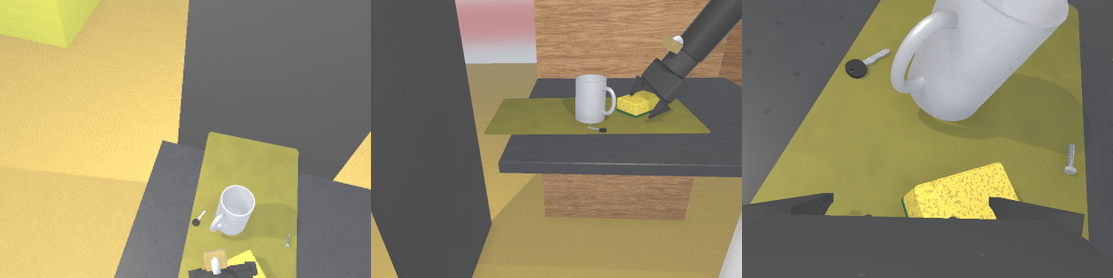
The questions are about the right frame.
[request] Report the depth value at the key at 862,66. I need it in centimetres.
[reply] 22.2 cm
[request] How far back from the lens is the mug at 979,28 (centimetres)?
[reply] 14.6 cm
[request] Say whether the bolt at 1069,160 is located less than 60 cm from the camera that shot this.
[reply] Yes
[request] what is distance of the spot at pixel 1077,4 to the camera
I need it in centimetres.
[reply] 60.5 cm
[request] Camera distance of the spot at pixel 860,114 (centimetres)?
[reply] 20.5 cm
[request] closer one? the spot at pixel 822,127 / the spot at pixel 992,107
[reply] The spot at pixel 822,127
[request] Can you tell if the spot at pixel 756,120 is closer to the camera than the spot at pixel 1085,26?
[reply] Yes
